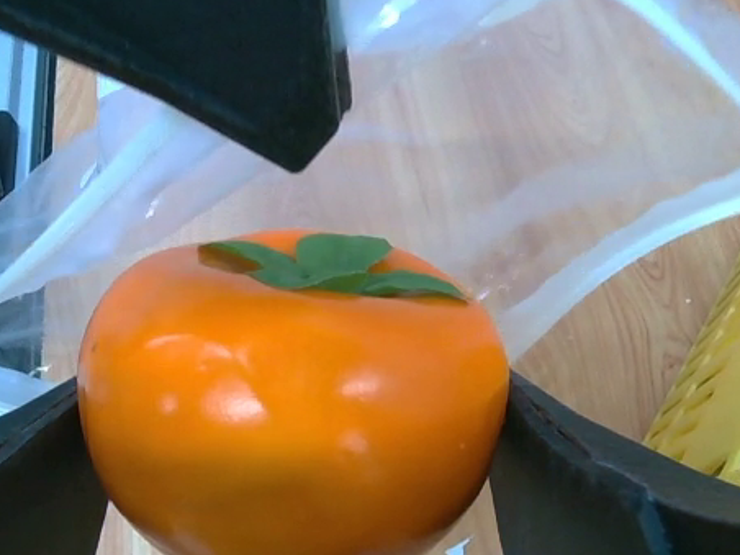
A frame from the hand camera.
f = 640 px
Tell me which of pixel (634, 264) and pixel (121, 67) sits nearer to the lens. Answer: pixel (121, 67)
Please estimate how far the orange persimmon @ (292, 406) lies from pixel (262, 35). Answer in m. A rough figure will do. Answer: 0.05
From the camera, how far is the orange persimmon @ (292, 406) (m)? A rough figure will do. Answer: 0.09
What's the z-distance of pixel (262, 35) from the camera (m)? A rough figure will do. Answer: 0.09
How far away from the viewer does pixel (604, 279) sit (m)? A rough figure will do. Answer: 0.40
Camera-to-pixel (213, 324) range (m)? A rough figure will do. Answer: 0.09
